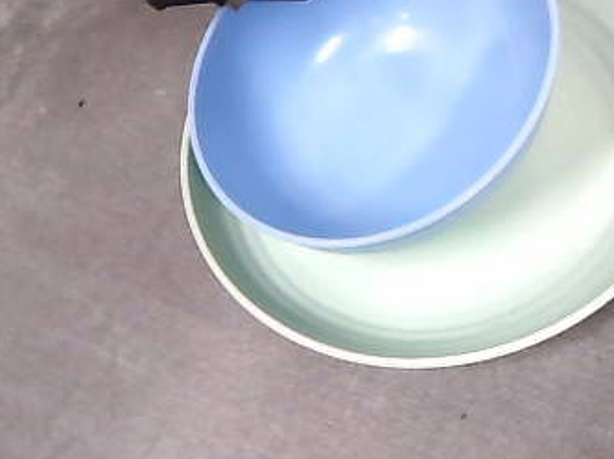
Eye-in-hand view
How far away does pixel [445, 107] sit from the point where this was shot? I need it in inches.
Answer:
Pixel [445, 107] is at a depth of 14.0 in.
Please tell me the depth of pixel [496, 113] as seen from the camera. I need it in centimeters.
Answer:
Relative to the camera, pixel [496, 113] sits at a depth of 33.8 cm.
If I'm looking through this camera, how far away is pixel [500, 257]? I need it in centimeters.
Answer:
The depth of pixel [500, 257] is 32.9 cm.
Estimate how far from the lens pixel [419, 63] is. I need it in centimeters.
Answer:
The camera sees pixel [419, 63] at a depth of 36.6 cm.
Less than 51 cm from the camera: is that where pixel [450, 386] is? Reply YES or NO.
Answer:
YES
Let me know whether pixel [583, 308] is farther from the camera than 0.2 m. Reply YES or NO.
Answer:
YES
